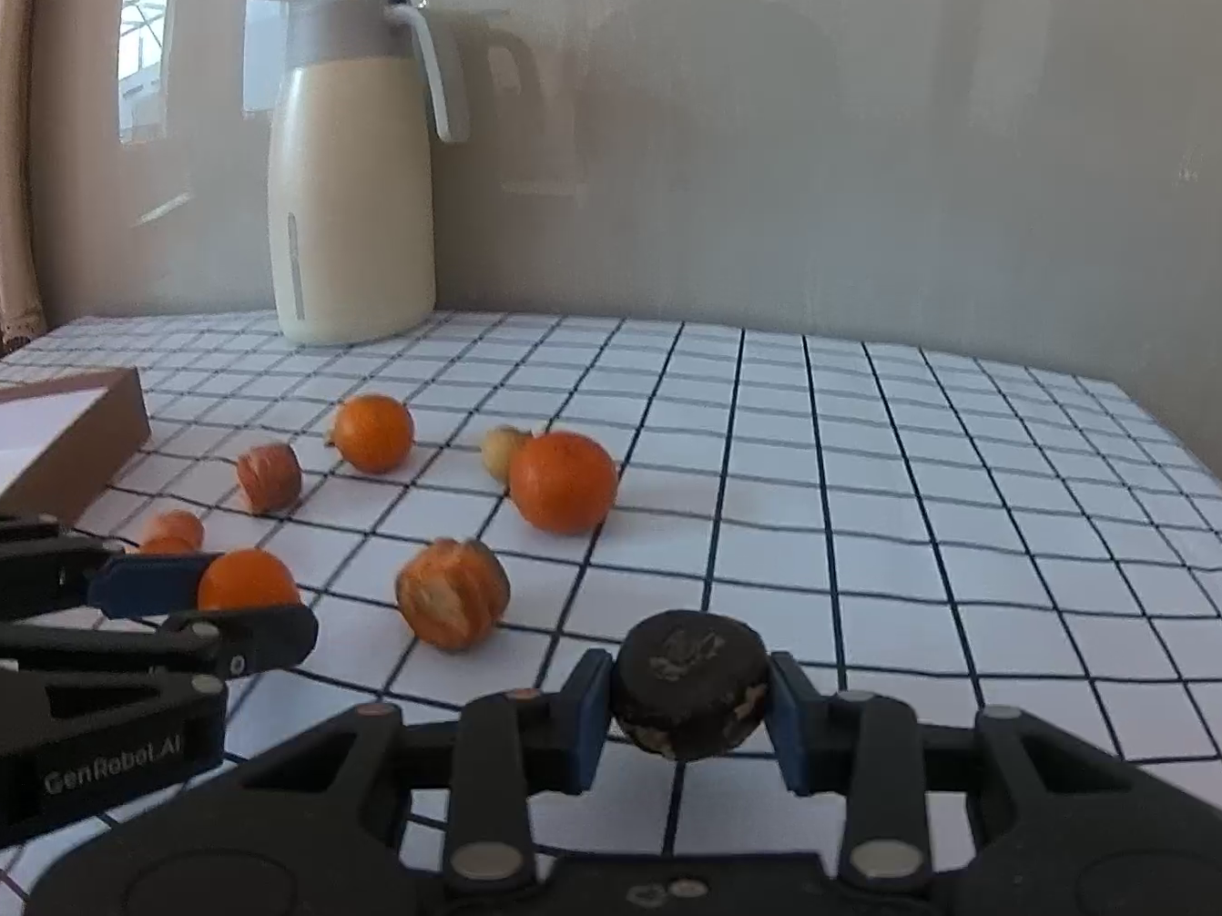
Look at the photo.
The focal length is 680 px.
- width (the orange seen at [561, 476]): 4.3 cm
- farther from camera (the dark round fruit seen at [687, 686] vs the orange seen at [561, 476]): The orange
